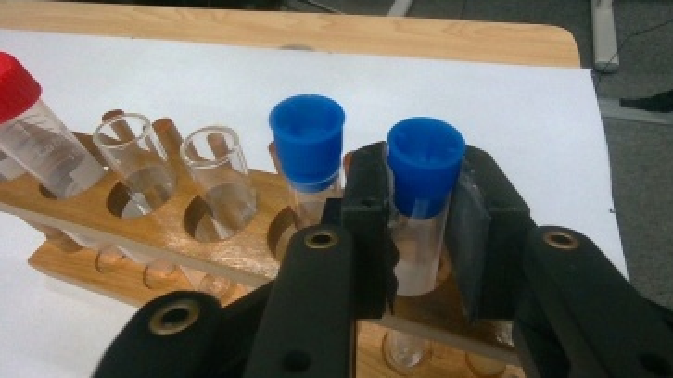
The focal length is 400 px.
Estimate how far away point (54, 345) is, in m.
0.185
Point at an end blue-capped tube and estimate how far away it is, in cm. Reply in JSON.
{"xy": [425, 141], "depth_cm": 9.0}
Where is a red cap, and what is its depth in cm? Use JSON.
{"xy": [13, 89], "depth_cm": 10.4}
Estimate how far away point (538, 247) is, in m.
0.067
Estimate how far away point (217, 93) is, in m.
0.308
